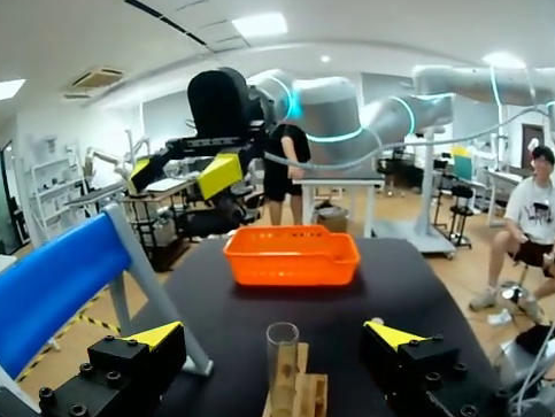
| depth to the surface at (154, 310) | 0.4 m |
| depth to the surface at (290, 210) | 3.5 m |
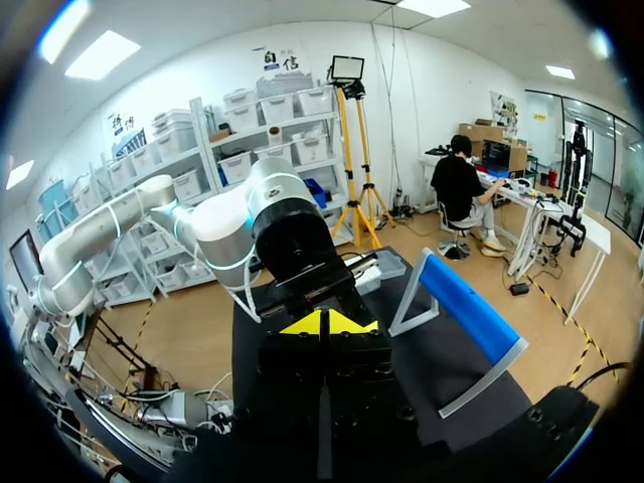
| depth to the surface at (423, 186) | 2.8 m |
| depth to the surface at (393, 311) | 0.6 m |
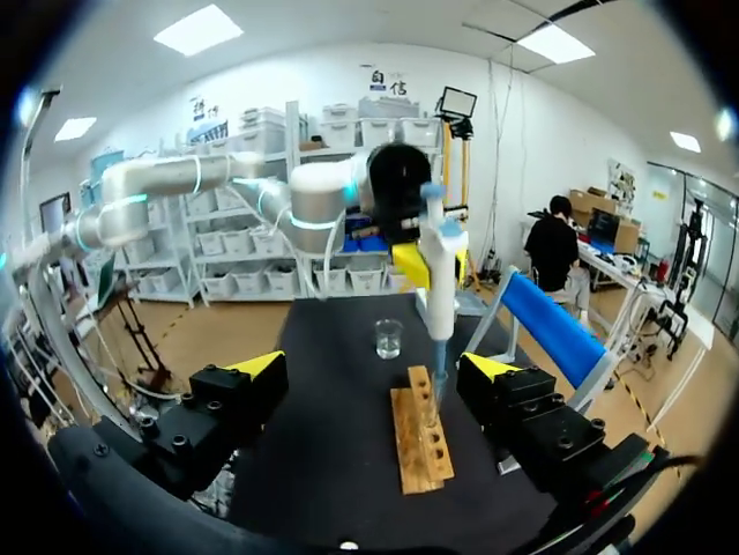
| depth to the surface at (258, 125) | 1.5 m |
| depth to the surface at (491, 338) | 0.6 m |
